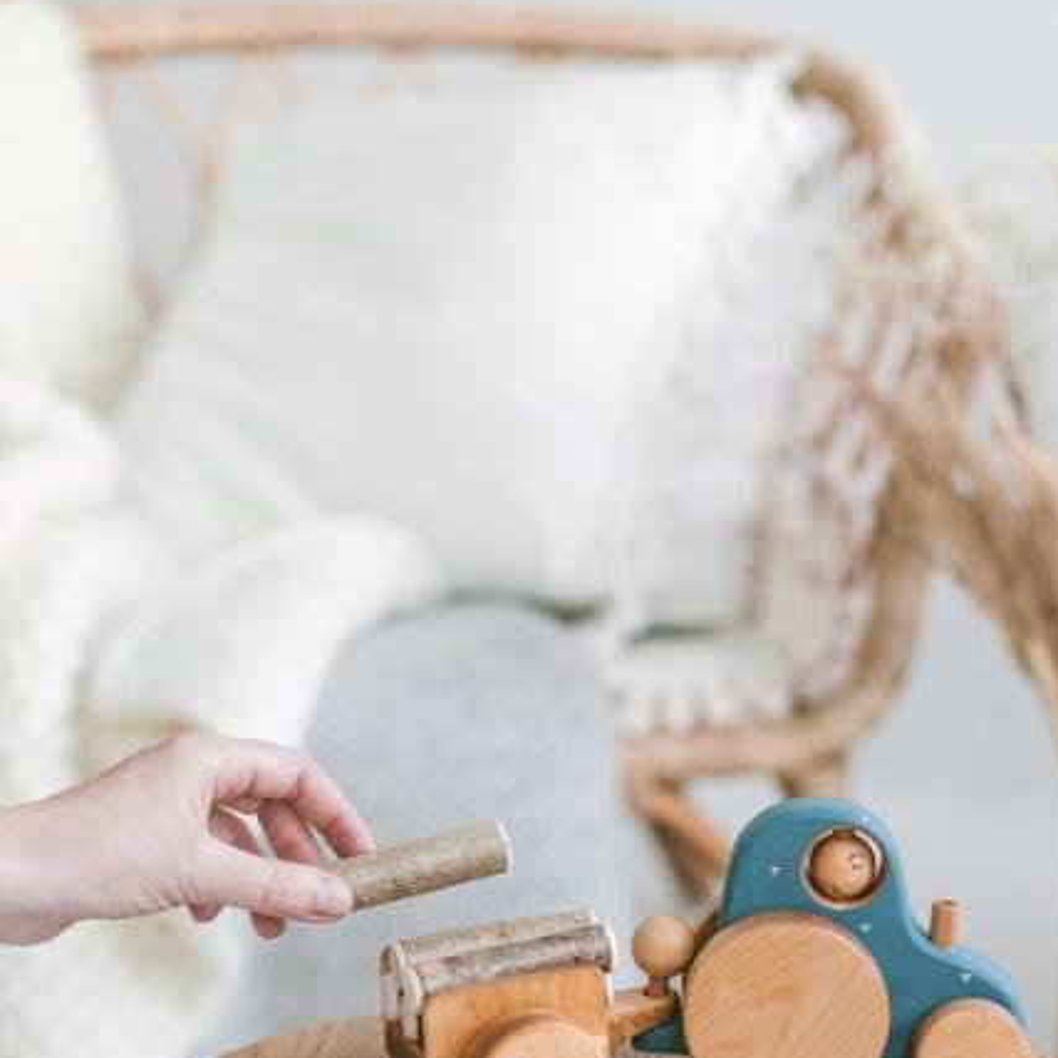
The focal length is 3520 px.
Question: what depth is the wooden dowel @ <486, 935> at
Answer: The z-distance from the camera to the wooden dowel @ <486, 935> is 1.35m.

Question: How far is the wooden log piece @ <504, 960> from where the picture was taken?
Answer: Measured from the camera, the wooden log piece @ <504, 960> is 1.34m away.

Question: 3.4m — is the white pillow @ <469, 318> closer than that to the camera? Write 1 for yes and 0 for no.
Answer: 1

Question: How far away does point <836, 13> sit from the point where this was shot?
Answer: Point <836, 13> has a depth from the camera of 3.13m.

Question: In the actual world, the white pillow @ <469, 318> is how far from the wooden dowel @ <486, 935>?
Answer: The vector from the white pillow @ <469, 318> to the wooden dowel @ <486, 935> has a length of 1.03m.

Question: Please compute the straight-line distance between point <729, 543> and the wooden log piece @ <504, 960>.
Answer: The distance from point <729, 543> to the wooden log piece @ <504, 960> is 1.13m.

